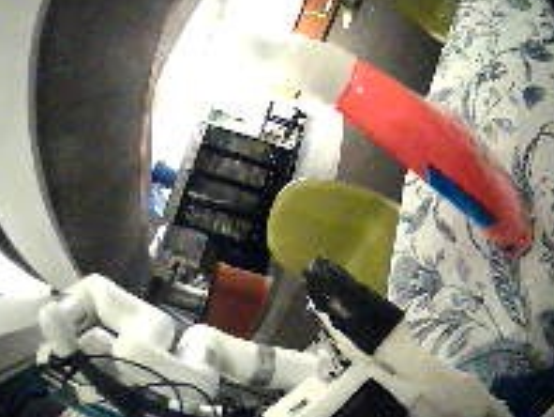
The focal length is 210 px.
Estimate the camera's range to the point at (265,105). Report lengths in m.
~4.019 m

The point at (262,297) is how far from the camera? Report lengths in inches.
~109.1 in

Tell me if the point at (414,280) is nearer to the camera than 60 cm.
Yes

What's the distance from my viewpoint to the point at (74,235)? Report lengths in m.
~1.587 m

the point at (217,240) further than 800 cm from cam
No

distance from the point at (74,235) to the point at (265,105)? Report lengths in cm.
~381.7 cm

